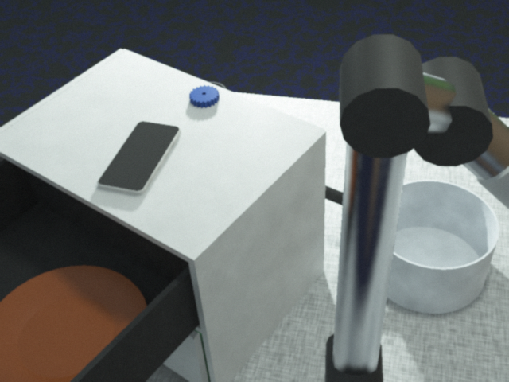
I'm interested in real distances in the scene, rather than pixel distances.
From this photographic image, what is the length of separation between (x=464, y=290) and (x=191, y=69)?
2.05 meters

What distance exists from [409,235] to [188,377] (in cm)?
47.8

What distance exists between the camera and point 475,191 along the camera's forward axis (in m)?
1.33

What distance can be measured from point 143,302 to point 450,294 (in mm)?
482

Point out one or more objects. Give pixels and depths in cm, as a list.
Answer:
- plate [63, 321]: 95.8 cm
- phone [139, 158]: 96.8 cm

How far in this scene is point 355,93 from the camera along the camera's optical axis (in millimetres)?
541

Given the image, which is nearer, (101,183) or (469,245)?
(101,183)

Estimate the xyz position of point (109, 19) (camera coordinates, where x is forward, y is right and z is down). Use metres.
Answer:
(3.296, -0.686, -0.810)

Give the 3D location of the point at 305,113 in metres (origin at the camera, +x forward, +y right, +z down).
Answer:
(1.542, 0.112, -0.171)

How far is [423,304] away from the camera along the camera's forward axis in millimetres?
1122

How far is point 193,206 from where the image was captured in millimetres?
905

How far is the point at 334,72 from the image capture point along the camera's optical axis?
9.412 feet

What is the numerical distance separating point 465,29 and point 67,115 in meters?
2.40

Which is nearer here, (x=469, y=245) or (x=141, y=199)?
(x=141, y=199)

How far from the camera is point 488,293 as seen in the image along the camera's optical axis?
1.16 m

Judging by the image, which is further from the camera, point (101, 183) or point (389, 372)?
point (389, 372)

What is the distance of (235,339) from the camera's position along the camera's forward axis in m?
1.02

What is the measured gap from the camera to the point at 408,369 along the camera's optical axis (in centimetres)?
106.3
